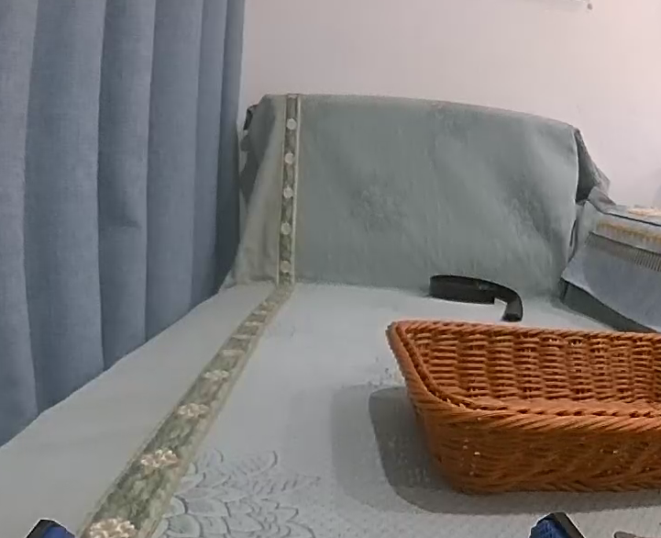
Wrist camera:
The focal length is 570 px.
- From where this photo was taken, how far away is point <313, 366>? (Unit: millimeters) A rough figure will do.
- roughly 536 mm
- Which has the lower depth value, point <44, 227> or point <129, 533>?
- point <129, 533>
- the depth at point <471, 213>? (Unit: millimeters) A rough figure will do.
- roughly 1253 mm
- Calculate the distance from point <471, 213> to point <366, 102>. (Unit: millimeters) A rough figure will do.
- roughly 357 mm
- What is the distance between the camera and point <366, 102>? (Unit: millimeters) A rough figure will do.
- roughly 1302 mm
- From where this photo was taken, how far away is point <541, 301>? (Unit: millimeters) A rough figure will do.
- roughly 1137 mm
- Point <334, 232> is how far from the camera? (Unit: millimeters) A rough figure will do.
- roughly 1254 mm
